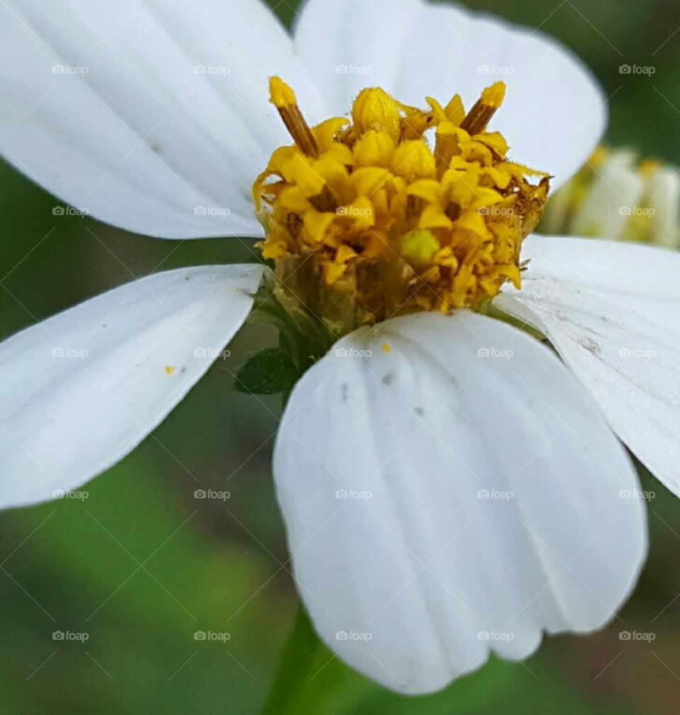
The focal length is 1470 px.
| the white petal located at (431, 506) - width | 1.0 centimetres. |
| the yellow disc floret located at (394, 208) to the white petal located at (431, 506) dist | 1.0 centimetres. |
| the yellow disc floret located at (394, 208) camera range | 4.7 centimetres. |
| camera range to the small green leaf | 4.6 centimetres. |
